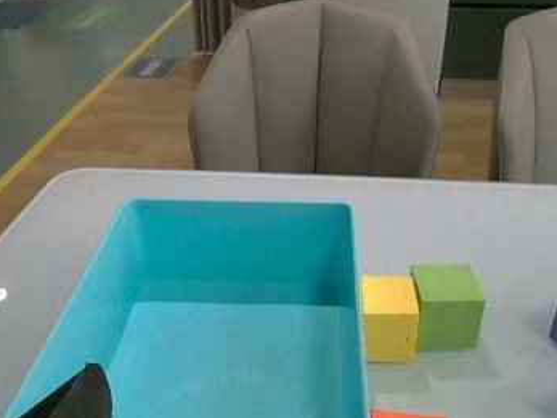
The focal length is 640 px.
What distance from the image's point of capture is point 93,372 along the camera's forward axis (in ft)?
0.32

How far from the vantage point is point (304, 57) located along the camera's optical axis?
1182 millimetres

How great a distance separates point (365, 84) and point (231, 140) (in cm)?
26.9

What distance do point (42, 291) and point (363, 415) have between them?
439 millimetres

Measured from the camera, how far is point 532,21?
1147 millimetres

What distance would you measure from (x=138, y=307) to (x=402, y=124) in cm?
65.5

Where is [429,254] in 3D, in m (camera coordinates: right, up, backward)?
(0.182, -0.056, -0.766)

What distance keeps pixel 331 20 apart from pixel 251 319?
67.3 centimetres

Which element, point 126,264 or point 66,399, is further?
point 126,264

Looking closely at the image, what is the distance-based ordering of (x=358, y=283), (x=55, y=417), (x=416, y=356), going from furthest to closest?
1. (x=416, y=356)
2. (x=358, y=283)
3. (x=55, y=417)

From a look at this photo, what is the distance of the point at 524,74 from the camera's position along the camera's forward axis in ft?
3.74

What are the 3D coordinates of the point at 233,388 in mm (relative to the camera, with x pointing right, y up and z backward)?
(-40, -161, -566)

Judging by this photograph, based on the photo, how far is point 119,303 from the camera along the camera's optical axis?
24.80 inches

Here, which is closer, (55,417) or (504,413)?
(55,417)

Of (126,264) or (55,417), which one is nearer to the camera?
(55,417)

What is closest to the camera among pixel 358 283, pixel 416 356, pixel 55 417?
pixel 55 417

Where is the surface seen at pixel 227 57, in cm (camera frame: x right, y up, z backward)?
(-9.2, 27.2, -118.3)

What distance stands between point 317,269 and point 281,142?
60.3 centimetres

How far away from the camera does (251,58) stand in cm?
120.5

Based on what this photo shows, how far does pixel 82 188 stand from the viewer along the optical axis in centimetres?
94.4

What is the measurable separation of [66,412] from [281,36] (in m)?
1.14

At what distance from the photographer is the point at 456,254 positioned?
2.510 ft

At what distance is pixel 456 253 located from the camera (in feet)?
2.51
